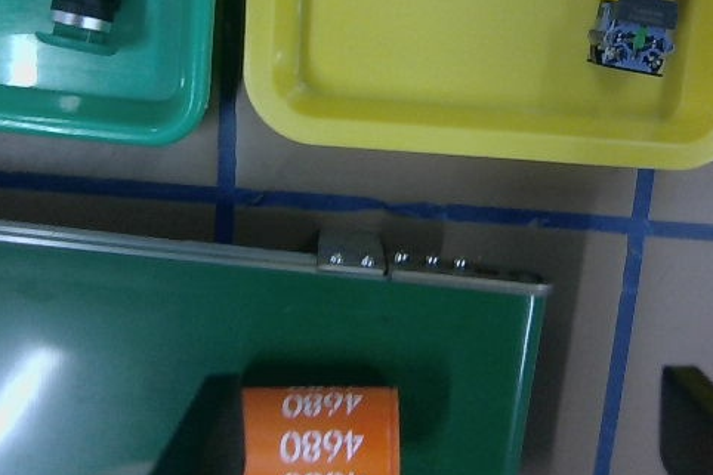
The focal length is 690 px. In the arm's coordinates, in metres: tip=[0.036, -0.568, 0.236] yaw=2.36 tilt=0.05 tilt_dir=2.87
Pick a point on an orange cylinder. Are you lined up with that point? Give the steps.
Orange cylinder: at (315, 440)
Going straight down, the gripper lands at: (400, 205)
Offset right in the picture ~ -0.043 m
Offset up in the picture ~ -0.079 m
Picture right, in the arm's axes = (cos(yaw), sin(yaw)) = (cos(2.36), sin(2.36)) = (-0.710, 0.704)
Picture up, in the arm's axes = (-sin(yaw), cos(yaw)) = (-0.704, -0.710)
Move = offset right * picture right + offset up * picture up = -0.043 * (-0.710, 0.704) + (-0.079) * (-0.704, -0.710) = (0.086, 0.026) m
New position = tip + move = (0.036, -0.568) + (0.086, 0.026) = (0.122, -0.542) m
Length of the move = sqrt(0.086**2 + 0.026**2) = 0.090 m
Lined up (within 0.02 m)? 0.090 >= 0.02, so no
